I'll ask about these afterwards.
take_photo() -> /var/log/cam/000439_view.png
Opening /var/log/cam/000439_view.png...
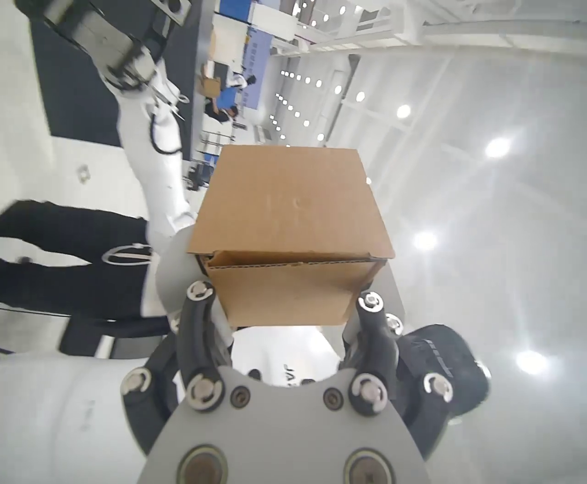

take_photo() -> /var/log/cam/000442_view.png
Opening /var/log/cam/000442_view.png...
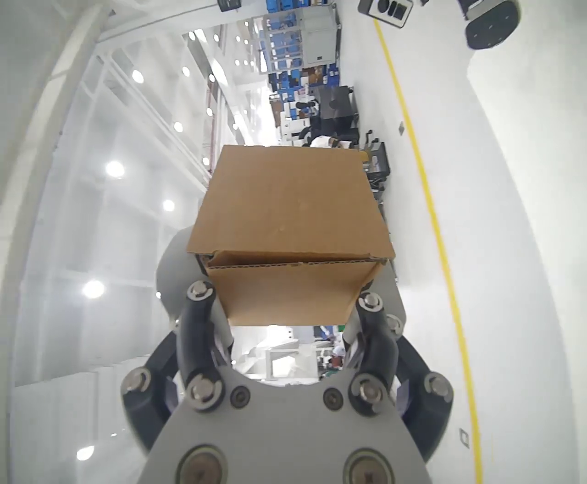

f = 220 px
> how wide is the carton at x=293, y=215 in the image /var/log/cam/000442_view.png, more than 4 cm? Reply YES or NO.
YES
